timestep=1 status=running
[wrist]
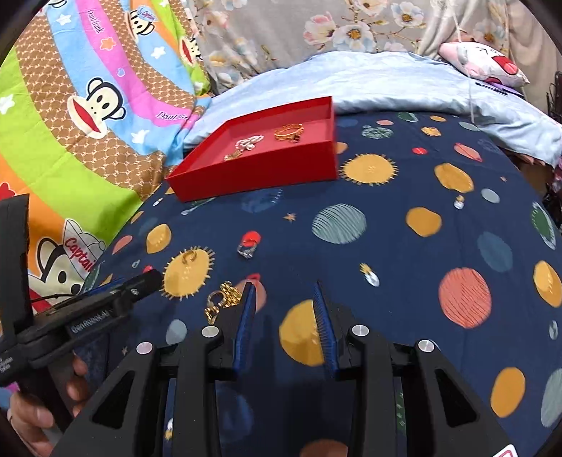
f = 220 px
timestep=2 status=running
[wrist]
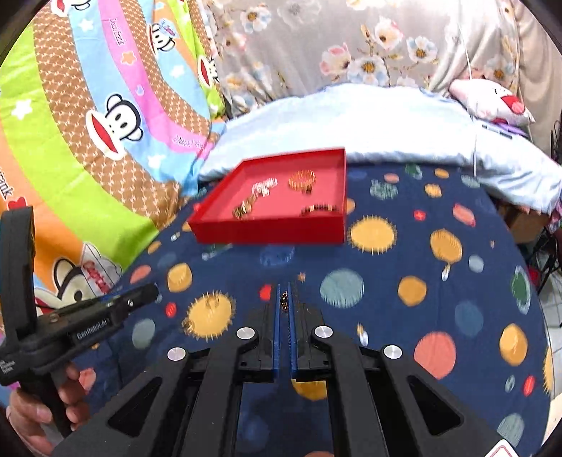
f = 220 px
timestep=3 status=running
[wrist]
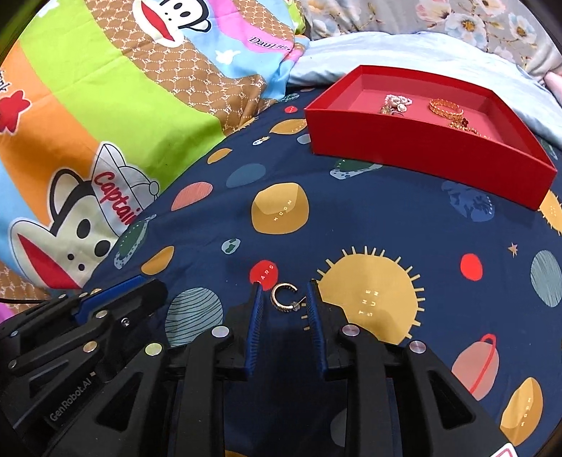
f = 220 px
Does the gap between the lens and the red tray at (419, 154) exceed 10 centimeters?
yes

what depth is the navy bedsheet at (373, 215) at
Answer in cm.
roughly 14.6 centimeters

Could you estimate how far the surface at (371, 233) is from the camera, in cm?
roughly 13.8 centimeters

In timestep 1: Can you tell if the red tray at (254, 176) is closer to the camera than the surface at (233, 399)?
no

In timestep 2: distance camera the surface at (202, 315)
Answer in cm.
roughly 24.9 centimeters

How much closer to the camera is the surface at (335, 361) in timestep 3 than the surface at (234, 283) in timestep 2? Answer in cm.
21.4 centimeters

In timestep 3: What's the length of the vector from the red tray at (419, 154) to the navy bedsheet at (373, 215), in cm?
roughly 6.9 centimeters

